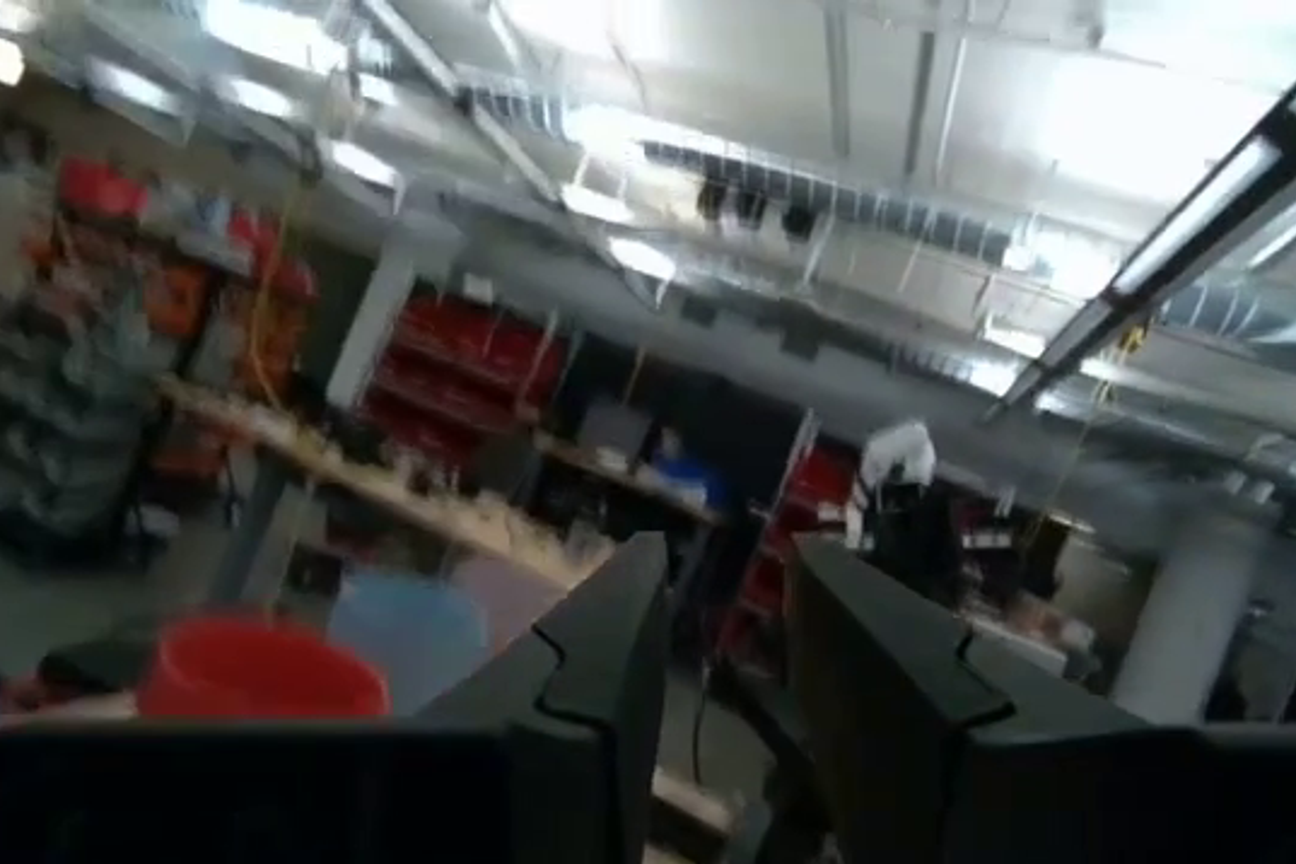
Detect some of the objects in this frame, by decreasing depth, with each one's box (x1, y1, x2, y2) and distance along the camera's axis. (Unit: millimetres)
red storage shelf: [364, 297, 565, 463], 4918 mm
white cylindrical column: [326, 224, 461, 408], 4891 mm
ceiling light: [608, 239, 678, 282], 4797 mm
white cylindrical column: [1110, 507, 1272, 724], 4446 mm
ceiling light: [328, 140, 401, 188], 4349 mm
ceiling light: [980, 319, 1047, 360], 4134 mm
ceiling light: [562, 183, 635, 224], 3984 mm
ceiling light: [87, 58, 181, 113], 3953 mm
ceiling light: [222, 77, 297, 118], 3914 mm
ceiling light: [357, 75, 401, 106], 3690 mm
long wooden workbench: [159, 379, 611, 589], 2881 mm
light blue bucket: [328, 570, 490, 717], 387 mm
red bucket: [138, 615, 389, 719], 314 mm

